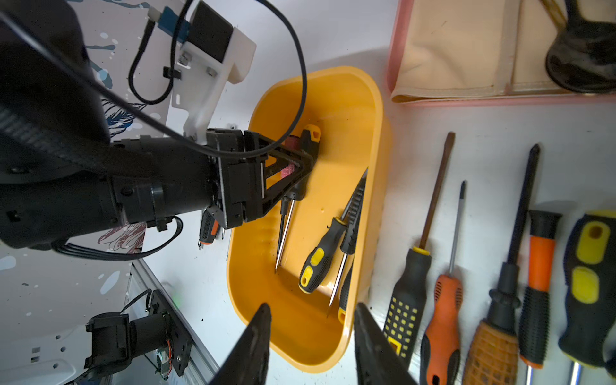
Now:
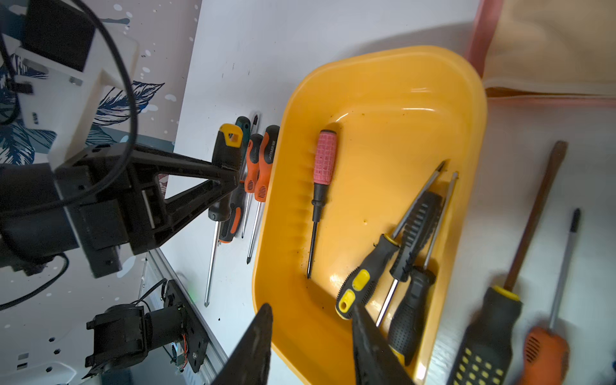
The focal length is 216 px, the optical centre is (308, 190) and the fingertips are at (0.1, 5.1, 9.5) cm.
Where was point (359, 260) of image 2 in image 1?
[317, 241]
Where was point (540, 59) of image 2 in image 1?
[430, 74]
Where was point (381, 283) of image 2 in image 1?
[335, 259]
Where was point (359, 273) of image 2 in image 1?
[316, 251]
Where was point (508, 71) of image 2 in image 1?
[410, 83]
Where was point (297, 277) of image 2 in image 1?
[269, 265]
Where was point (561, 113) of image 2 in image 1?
[450, 111]
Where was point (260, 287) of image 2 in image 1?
[234, 277]
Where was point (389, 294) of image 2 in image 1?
[341, 266]
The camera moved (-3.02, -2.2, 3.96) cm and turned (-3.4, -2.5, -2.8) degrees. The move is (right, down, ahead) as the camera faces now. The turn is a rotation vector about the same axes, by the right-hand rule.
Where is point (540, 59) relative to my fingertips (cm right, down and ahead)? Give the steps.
Same point in image 1: (430, 74)
Lens distortion: small
Corrected for the turn = (430, 74) rotated by (3.4, 2.5, 2.8) degrees = (454, 60)
Disparity in x = 454 - 540 = -86 px
Pixels from centre = 454 - 308 = 146 px
Depth = (focal length * move right - pixels from centre * move ahead) / disparity = (216 * (-3.02) - 146 * 3.96) / (-86) = (-652.32 - 578.16) / (-86) = -1230.48 / (-86) = 14.3 cm
Right of the camera ≈ 15.4 cm
Down from the camera ≈ -8.1 cm
Offset = (right, down, depth) - fingertips = (15.4, -8.1, 14.3) - (0.1, 5.1, 9.5) = (15.3, -13.2, 4.8) cm
Between the fingers? no
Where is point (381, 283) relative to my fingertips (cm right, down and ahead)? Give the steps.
Same point in image 1: (335, 259)
Lens distortion: small
Corrected for the turn = (335, 259) rotated by (3.4, 2.5, 2.8) degrees = (341, 247)
Disparity in x = 341 - 381 = -40 px
Pixels from centre = 341 - 308 = 33 px
Depth = (focal length * move right - pixels from centre * move ahead) / disparity = (216 * (-3.02) - 33 * 3.96) / (-40) = (-652.32 - 130.68) / (-40) = -783 / (-40) = 19.6 cm
Right of the camera ≈ 6.7 cm
Down from the camera ≈ 7.9 cm
Offset = (right, down, depth) - fingertips = (6.7, 7.9, 19.6) - (0.1, 5.1, 9.5) = (6.6, 2.8, 10.1) cm
Between the fingers? no
